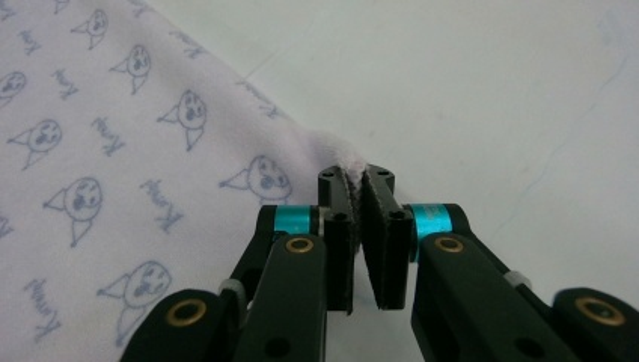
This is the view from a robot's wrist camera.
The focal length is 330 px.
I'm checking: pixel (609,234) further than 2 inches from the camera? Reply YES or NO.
YES
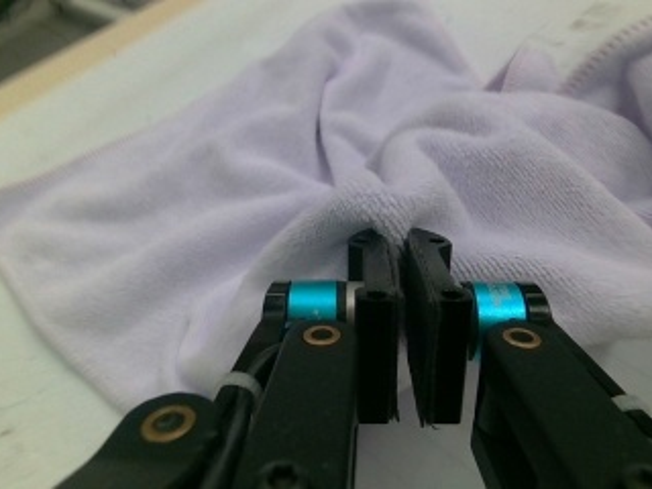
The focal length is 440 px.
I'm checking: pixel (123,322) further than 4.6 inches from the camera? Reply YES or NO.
YES
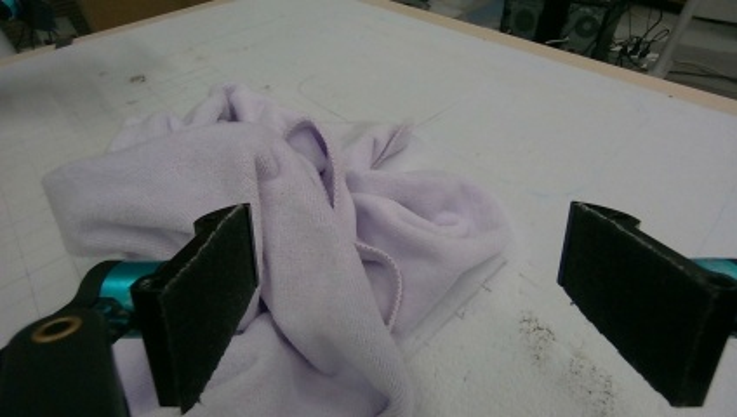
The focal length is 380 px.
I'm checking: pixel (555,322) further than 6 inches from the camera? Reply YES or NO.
YES
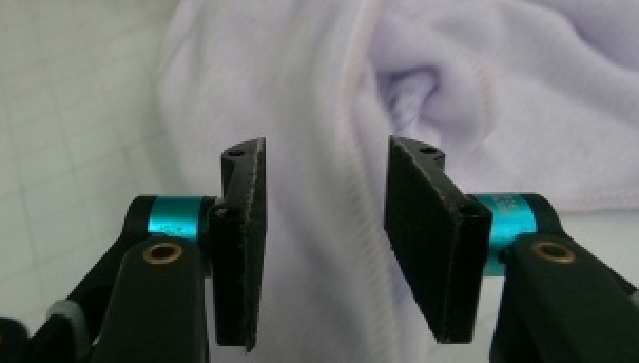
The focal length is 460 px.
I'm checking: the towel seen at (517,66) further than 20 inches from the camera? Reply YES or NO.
NO
